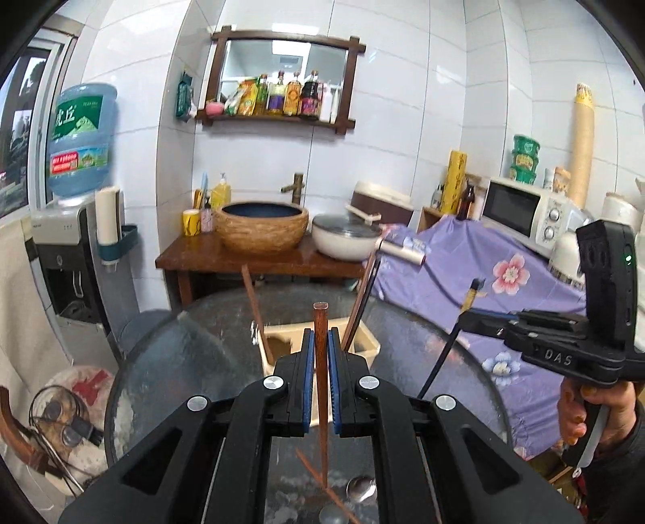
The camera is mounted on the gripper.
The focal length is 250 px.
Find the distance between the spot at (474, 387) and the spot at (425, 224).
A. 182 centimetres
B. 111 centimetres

B.

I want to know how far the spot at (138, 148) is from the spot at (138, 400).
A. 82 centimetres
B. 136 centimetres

A.

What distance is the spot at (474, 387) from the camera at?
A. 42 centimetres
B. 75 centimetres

A.

